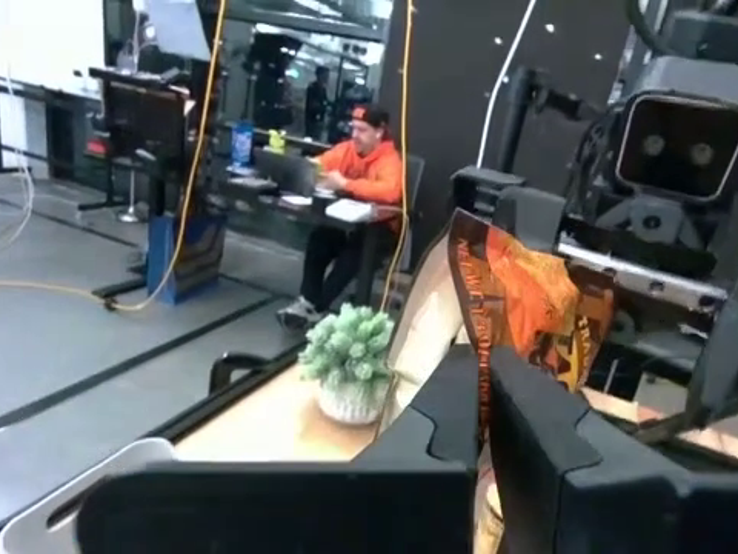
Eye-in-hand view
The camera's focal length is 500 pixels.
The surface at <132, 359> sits 232.9 cm from the camera.
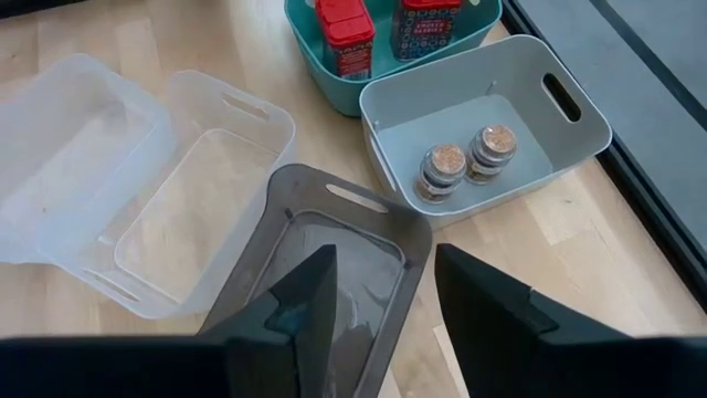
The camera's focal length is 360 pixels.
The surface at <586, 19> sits 163.1 cm from the camera.
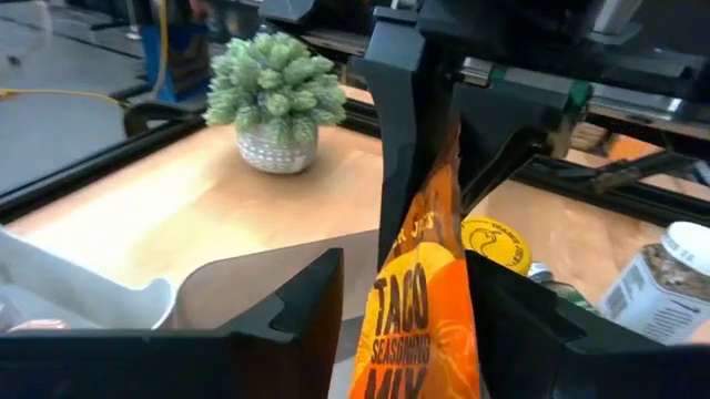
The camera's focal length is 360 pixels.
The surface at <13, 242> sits 22.3 cm from the camera.
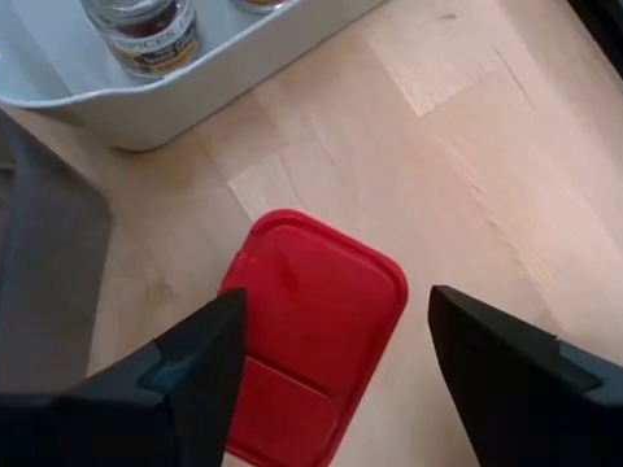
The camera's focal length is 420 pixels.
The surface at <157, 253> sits 18.7 cm from the camera.
